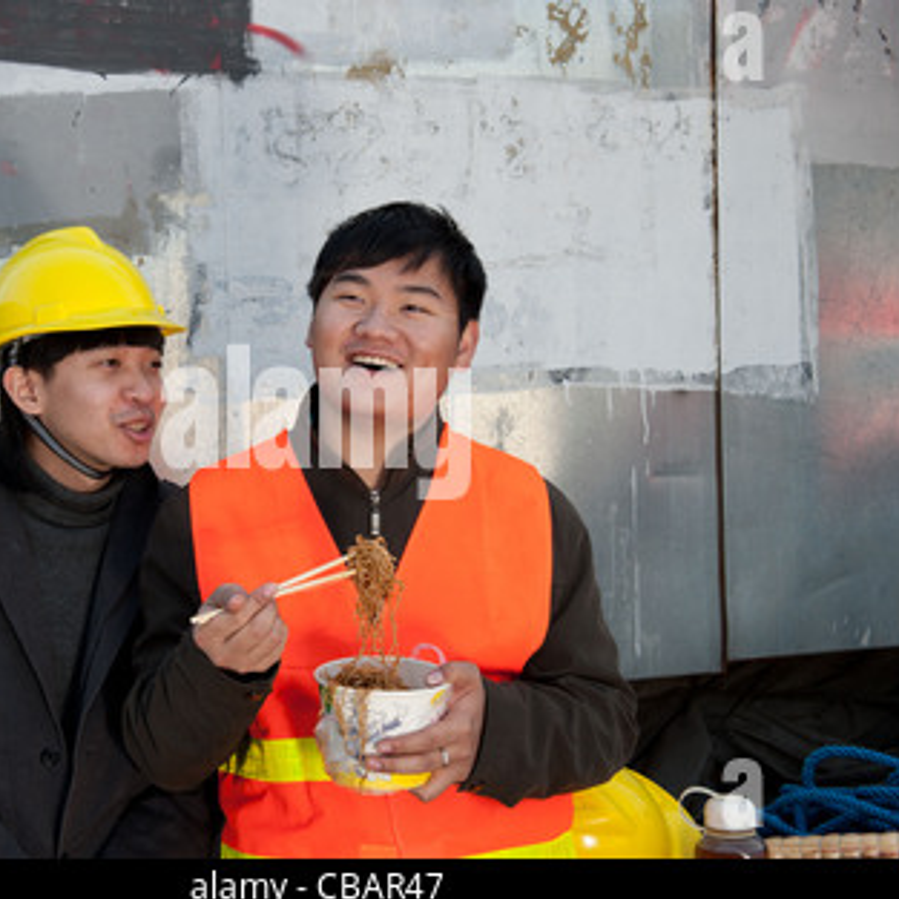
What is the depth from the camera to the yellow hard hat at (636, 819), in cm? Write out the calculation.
Edges: (573, 834), (700, 835)
Physical size across the view ≈ 28.1 cm
Size in the image = √((700 − 573)² + (835 − 834)²) = 127 px
Focal length ≈ 1240 px
Depth = focal length × physical size / size in the image = 1240 × 28.1 / 127 = 274.4 cm
